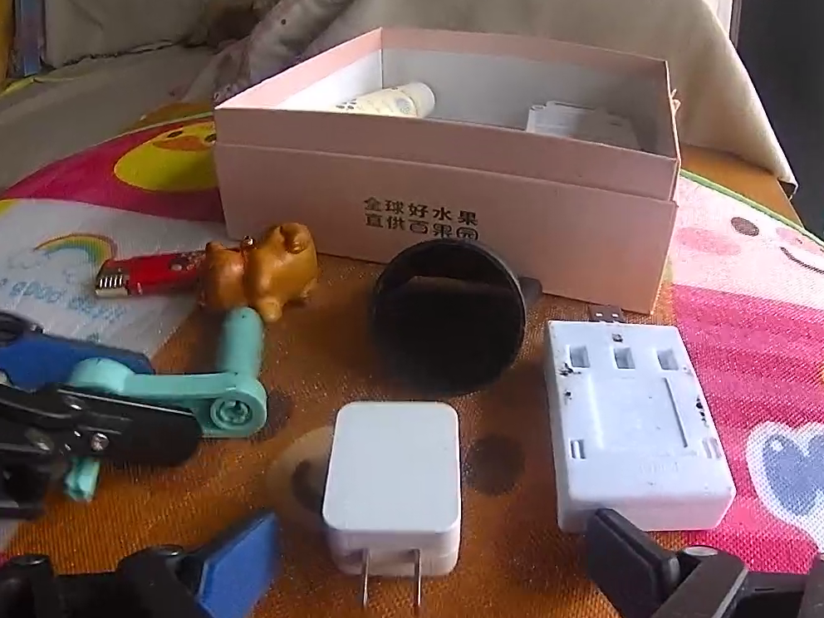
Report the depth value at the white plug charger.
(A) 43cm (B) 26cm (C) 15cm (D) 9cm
C
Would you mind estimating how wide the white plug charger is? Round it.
3cm
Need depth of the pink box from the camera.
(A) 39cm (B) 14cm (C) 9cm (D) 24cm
D
